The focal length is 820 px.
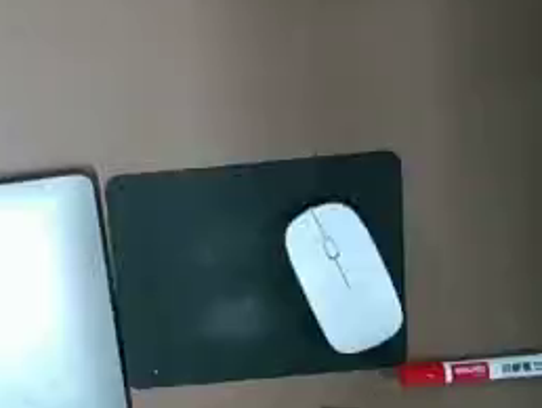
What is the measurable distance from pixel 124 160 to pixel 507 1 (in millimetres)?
281

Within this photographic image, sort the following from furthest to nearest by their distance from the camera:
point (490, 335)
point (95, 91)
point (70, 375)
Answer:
1. point (490, 335)
2. point (70, 375)
3. point (95, 91)

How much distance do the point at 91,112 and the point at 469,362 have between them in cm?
33.0

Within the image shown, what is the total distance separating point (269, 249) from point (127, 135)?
0.129 metres

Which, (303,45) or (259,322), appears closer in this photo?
(303,45)

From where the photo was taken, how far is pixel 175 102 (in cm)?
55.7

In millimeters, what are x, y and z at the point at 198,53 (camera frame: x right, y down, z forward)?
(-50, -102, 551)

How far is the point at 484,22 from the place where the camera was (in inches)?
22.74

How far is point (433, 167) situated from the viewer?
0.598m

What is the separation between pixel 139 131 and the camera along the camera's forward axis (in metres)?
0.558

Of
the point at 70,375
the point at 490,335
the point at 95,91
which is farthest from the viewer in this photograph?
the point at 490,335

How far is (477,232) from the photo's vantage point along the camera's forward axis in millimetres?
616

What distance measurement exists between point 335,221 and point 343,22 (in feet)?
0.447

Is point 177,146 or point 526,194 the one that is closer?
point 177,146

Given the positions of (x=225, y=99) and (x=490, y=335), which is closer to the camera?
(x=225, y=99)

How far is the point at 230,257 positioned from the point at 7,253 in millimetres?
157

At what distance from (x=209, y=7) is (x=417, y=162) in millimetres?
182

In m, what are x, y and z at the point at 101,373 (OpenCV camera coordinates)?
(-0.123, 0.123, 0.589)

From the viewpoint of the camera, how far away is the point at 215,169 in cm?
57.1

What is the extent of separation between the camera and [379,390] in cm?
63.6

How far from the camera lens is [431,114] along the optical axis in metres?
0.588

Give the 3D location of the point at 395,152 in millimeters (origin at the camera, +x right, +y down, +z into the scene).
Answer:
(85, -37, 591)

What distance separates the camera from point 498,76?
1.932 ft
